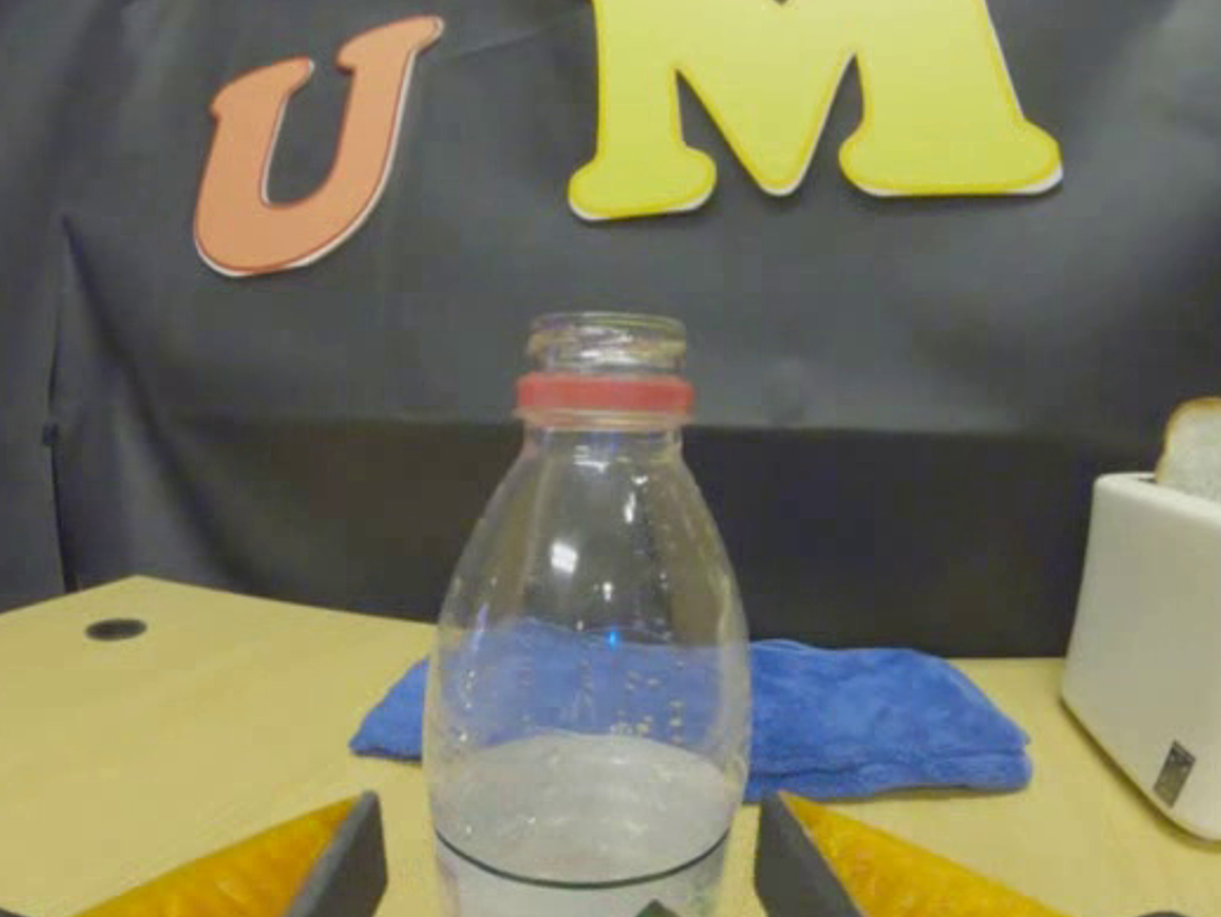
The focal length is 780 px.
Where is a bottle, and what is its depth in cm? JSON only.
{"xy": [588, 670], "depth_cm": 12.3}
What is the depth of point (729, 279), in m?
0.508
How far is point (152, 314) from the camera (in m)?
0.707
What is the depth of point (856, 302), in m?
0.475
